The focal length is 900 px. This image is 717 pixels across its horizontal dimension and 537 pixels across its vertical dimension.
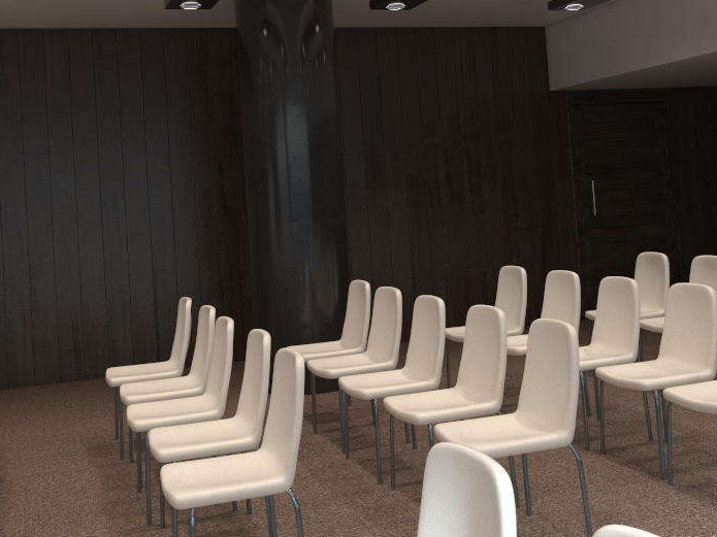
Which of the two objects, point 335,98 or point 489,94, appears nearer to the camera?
point 335,98

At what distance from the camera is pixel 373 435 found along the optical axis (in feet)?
18.9

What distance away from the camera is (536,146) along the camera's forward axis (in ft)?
31.4

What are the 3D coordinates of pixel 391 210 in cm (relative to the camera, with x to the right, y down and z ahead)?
(33, -58, 905)

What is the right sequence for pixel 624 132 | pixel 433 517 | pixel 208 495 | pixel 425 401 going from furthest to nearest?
pixel 624 132 > pixel 425 401 > pixel 208 495 > pixel 433 517

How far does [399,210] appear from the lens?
9.07 m

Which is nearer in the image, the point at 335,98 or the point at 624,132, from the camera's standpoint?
the point at 335,98

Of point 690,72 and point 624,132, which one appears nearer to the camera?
point 690,72

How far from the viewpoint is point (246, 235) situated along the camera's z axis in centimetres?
854

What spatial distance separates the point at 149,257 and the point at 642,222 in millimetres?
5405

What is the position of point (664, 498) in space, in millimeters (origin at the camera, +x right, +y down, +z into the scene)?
(1411, 1047, 4413)

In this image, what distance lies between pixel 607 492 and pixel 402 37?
5640 millimetres

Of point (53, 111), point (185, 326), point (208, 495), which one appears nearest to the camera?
point (208, 495)

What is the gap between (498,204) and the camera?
9.46 meters

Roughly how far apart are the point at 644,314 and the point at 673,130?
13.3ft

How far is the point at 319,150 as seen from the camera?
6918mm

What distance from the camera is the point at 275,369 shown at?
376 centimetres

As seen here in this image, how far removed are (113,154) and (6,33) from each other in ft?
4.64

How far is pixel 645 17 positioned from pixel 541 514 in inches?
210

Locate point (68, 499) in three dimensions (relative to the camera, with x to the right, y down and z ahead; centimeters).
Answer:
(-152, 120, 485)

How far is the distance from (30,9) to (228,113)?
82.2 inches

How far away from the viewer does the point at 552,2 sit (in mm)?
7351

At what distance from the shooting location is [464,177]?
30.5ft
